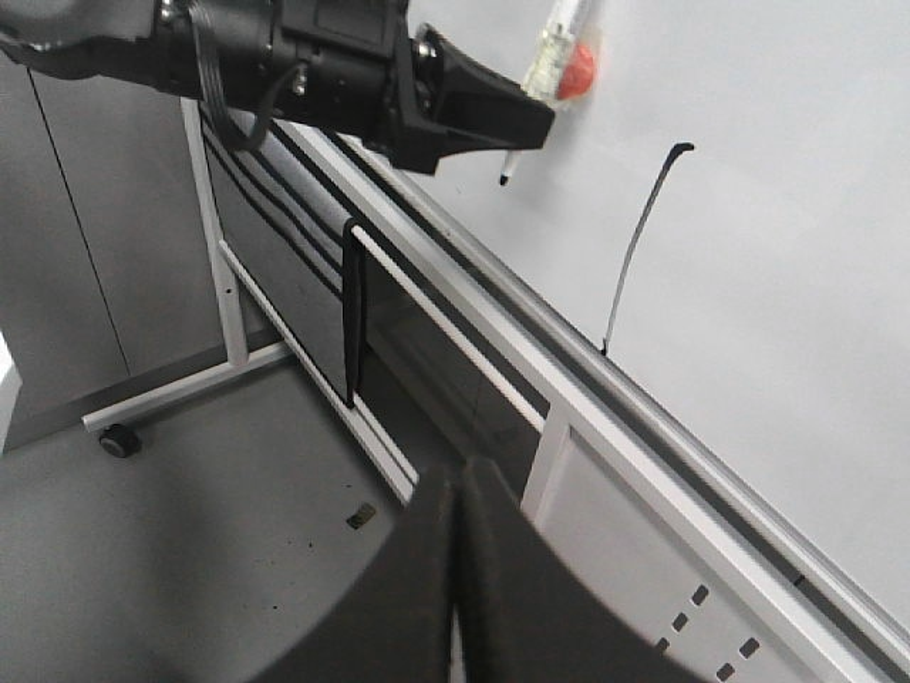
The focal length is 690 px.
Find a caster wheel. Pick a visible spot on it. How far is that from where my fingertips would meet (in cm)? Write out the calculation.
Where the fingertips would meet: pixel (464, 516), depth ~ 11.7 cm
Caster wheel: pixel (118, 443), depth ~ 127.2 cm
Forward = object depth - fingertip depth = 127.2 - 11.7 = 115.5 cm
Right of the fingertips ~ -62.0 cm
Down from the fingertips ~ 17.9 cm
Distance = sqrt(forward**2 + right**2 + down**2) = sqrt(115.5**2 + (-62.0)**2 + 17.9**2) = 132.3 cm
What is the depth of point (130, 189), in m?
1.020
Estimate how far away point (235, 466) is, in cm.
129.0
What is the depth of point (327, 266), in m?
0.743
